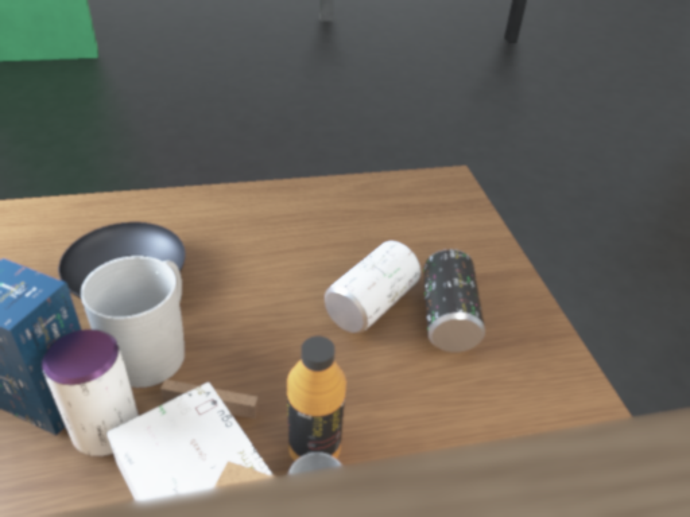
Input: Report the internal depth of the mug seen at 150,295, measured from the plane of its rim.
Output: Roughly 0.106 m
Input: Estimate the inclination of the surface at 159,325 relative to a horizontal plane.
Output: Roughly 90°
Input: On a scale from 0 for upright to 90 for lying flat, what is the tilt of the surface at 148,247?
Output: Roughly 57°
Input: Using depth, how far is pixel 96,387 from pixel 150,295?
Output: Roughly 0.177 m
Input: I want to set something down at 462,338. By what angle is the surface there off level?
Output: Roughly 90°
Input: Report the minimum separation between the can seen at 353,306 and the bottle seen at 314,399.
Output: Roughly 0.125 m
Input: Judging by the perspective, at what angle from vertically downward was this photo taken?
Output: Roughly 49°
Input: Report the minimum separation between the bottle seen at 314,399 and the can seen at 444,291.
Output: Roughly 0.158 m
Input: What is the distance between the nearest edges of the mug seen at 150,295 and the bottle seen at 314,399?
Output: Roughly 0.153 m
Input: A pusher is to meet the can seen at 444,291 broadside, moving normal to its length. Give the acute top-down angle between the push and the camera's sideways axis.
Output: Roughly 0°
